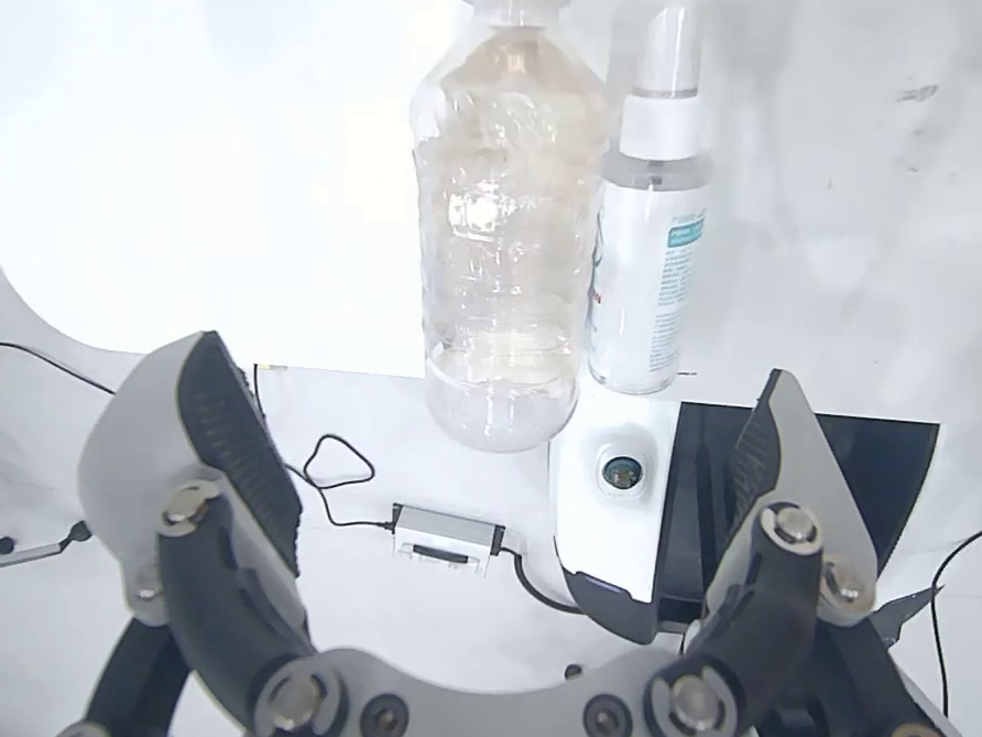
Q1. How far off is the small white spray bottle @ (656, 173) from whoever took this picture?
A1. 0.176m

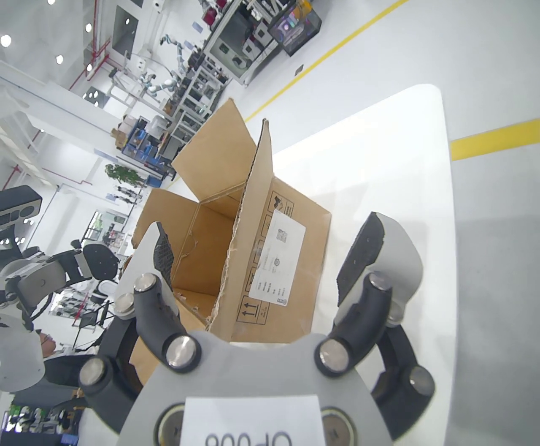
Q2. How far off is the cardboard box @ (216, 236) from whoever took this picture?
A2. 0.596m

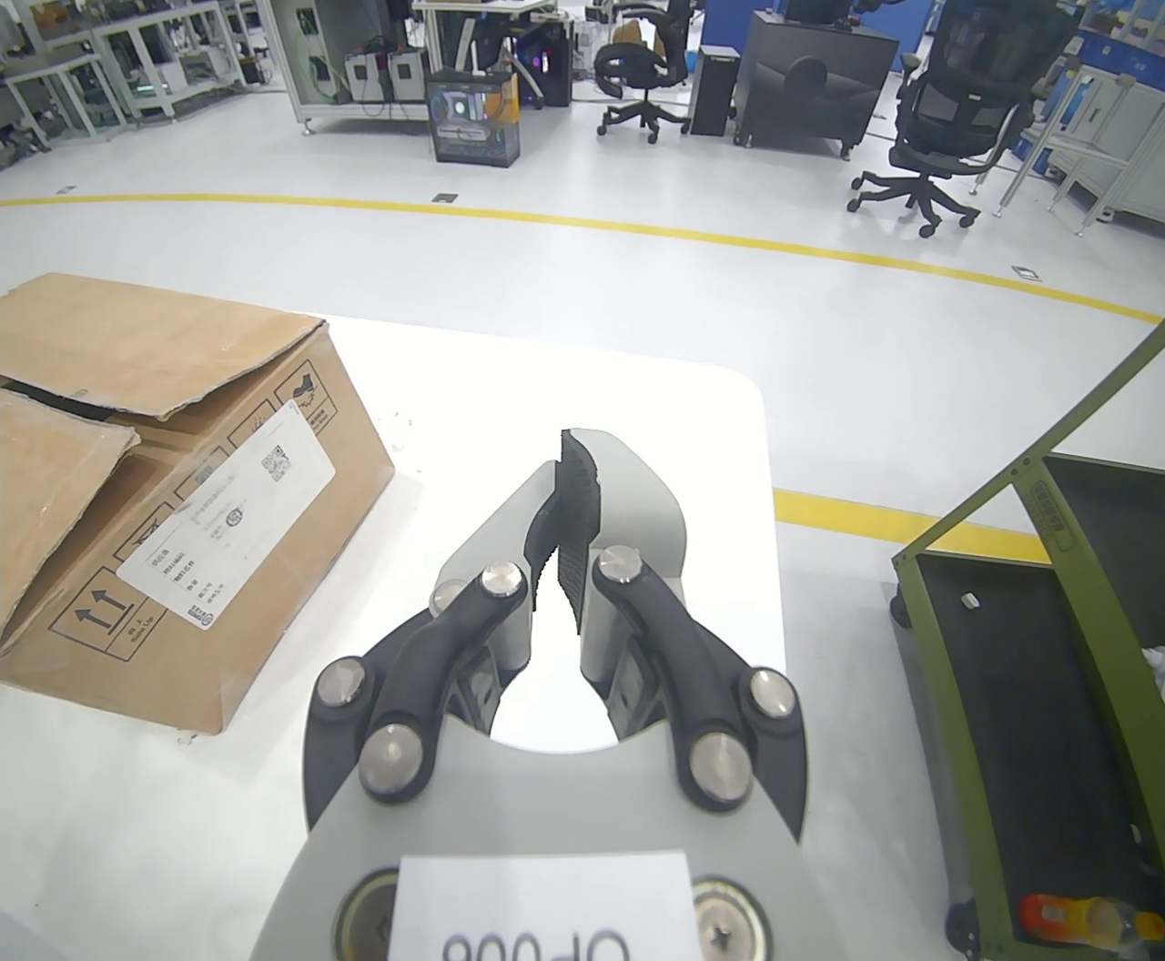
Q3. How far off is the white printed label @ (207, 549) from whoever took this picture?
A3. 0.240m

